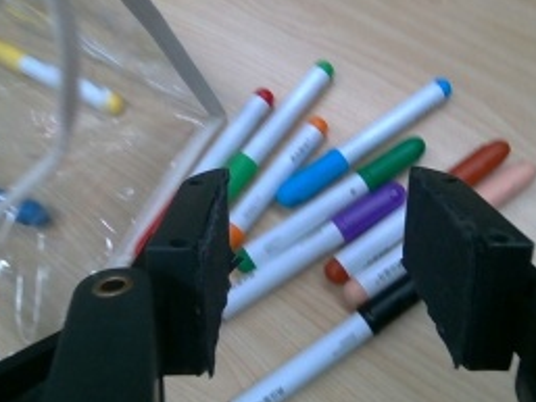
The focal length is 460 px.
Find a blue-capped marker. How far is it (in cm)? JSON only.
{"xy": [307, 182], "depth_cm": 27.0}
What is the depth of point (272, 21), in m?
0.342
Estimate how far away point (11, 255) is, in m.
0.282
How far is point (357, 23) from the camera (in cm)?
33.4
